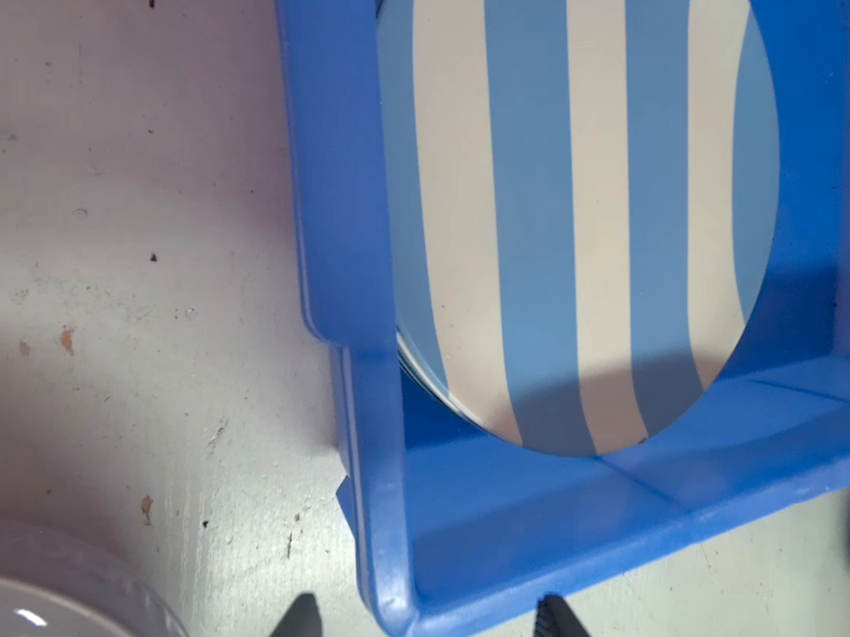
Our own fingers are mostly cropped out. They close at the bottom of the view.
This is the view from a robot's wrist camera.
Does the end effector need a leftward or rightward shift to align with the blue-and-white striped plate at (572, 163)? Tell me briefly. Answer: Right, no doubt.
Question for the scene: gripper goes 6 centimetres ahead in its facing direction — is the blue-and-white striped plate at (572, 163) still beyond it? Yes or no? Answer: Yes.
